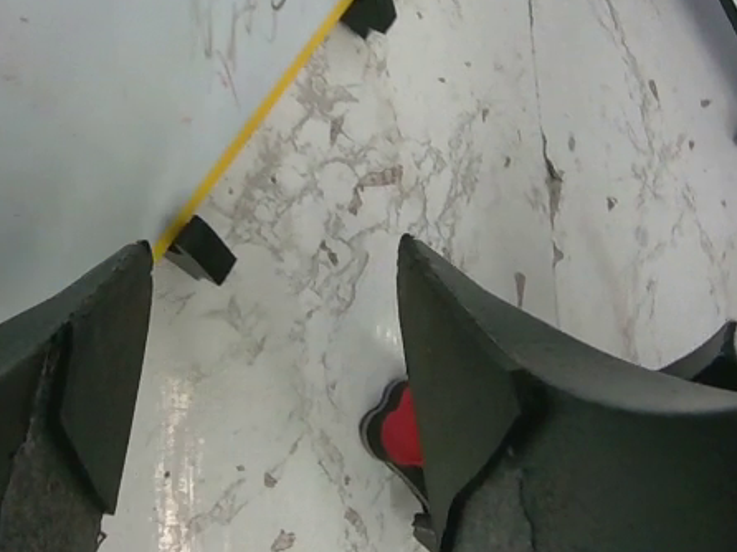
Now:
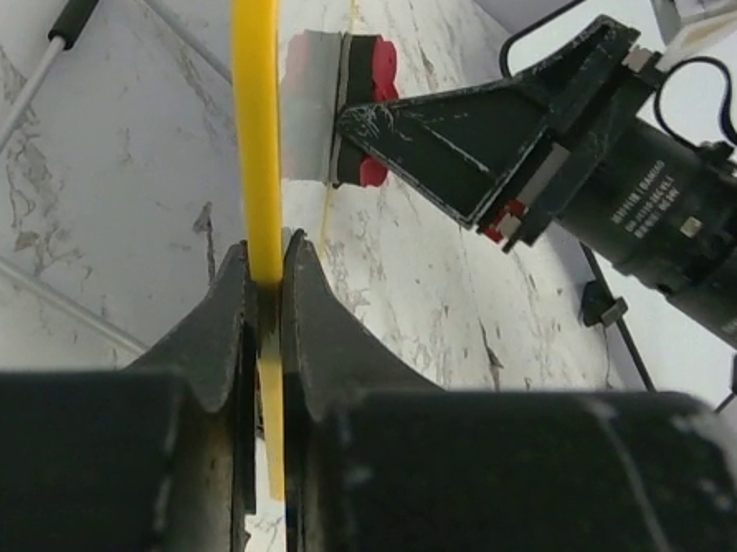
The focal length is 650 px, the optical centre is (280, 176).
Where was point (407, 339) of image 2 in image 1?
[411, 141]
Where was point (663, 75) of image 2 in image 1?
moved
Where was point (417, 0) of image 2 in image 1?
out of view
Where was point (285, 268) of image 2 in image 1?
on the gripper
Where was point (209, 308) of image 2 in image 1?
on the gripper
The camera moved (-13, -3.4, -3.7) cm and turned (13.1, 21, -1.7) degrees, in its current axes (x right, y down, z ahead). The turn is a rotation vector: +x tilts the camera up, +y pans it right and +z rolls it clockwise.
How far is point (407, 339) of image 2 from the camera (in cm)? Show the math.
In image 1: (411, 141)
Lens distortion: small
Without the rotation = (411, 141) rotated by (-13.1, -21, 1.7) degrees = (168, 293)
Parallax in x = 168 − 407 = -239 px
Pixels from centre = 168 − 280 = -112 px
Depth = (focal length × move right − pixels from centre × move ahead) / parallax = (650 × (-13) − (-112) × (-3.7)) / (-239) = (-8450 − 414.4) / (-239) = -8864.4 / (-239) = 37.1 cm
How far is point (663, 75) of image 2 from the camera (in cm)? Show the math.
In image 1: it moved, so can't triangulate
Depth by eye ≈ 23.7 cm
